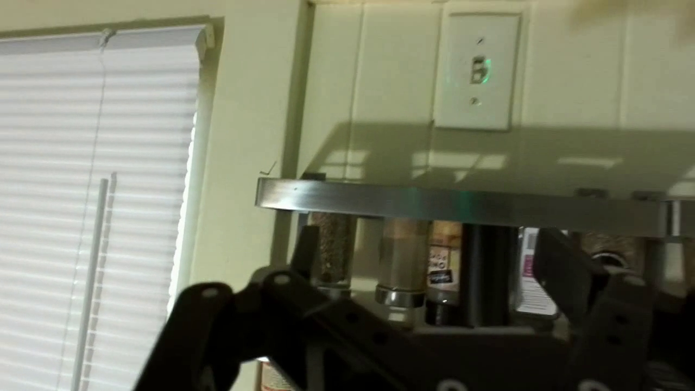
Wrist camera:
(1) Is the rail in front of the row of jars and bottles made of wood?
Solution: No, it looks like shiny metal.
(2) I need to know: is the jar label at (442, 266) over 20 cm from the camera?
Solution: yes
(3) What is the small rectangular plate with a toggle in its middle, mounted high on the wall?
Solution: It is a light switch.
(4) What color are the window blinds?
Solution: The window blinds are white.
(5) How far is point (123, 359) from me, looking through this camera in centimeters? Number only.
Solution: 54.1
